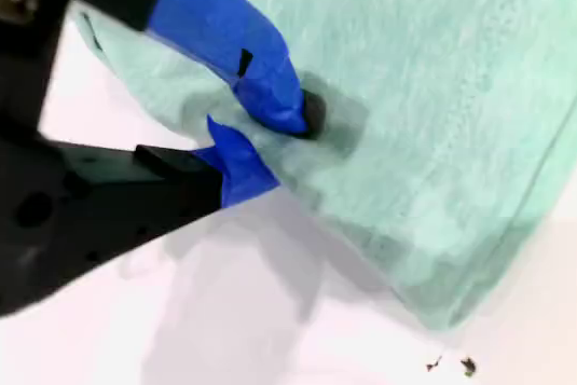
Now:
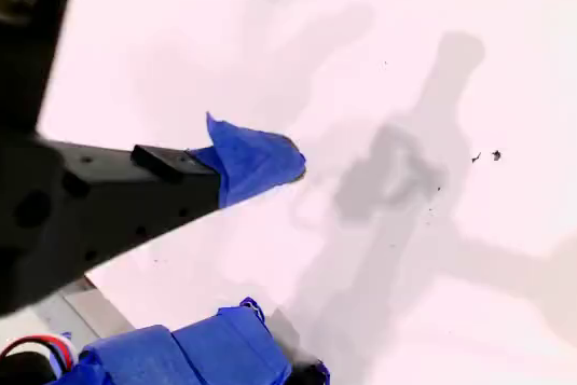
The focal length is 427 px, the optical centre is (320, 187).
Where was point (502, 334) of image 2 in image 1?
out of view
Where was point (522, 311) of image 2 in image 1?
out of view
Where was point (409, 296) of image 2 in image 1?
out of view
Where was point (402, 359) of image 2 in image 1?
out of view
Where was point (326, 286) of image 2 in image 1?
out of view
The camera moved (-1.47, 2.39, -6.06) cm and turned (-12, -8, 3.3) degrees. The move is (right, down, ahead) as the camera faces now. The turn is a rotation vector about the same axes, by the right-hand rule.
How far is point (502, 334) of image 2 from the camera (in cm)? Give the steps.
Match in image 1: out of view, so can't triangulate
Depth ≈ 13.5 cm
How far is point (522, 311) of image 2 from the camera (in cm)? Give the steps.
Match in image 1: out of view, so can't triangulate
Depth ≈ 13.0 cm
